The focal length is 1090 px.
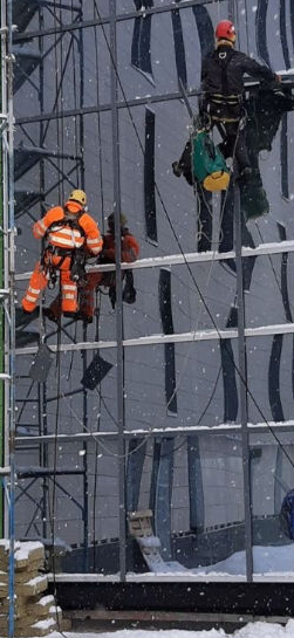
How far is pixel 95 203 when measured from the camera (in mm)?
14047

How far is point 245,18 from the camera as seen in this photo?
13.3m

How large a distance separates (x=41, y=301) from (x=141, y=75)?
10.3 ft

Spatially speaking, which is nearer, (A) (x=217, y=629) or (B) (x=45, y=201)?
(A) (x=217, y=629)

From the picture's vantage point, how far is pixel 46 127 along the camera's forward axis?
14.5 m

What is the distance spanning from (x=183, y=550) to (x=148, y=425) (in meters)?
1.54

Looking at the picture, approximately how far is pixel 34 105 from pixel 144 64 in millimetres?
1706

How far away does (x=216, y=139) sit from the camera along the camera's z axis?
13.2 metres

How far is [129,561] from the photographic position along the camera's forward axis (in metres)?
13.1

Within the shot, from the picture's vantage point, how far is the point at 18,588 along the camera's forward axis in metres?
12.3

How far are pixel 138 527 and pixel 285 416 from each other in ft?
7.39

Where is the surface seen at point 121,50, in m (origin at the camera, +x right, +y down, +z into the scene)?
(-0.32, -3.42, 14.03)

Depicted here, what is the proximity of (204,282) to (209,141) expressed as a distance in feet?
5.61

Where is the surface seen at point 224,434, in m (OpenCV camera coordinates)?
(0.91, 1.36, 12.84)

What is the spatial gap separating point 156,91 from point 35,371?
386 cm

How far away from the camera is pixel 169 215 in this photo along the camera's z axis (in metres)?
13.5

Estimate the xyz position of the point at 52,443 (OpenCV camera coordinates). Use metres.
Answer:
(-1.19, 1.57, 13.90)

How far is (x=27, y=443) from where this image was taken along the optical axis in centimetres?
1405

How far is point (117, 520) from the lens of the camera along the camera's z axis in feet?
43.5
